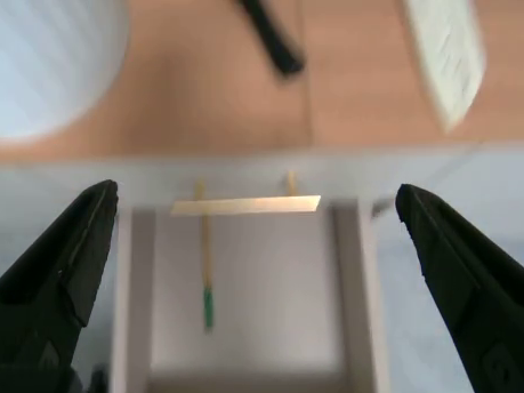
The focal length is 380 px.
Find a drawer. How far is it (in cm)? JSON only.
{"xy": [291, 346], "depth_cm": 62.1}
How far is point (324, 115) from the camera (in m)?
0.278
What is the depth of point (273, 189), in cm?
43.6
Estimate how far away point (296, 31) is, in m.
0.299
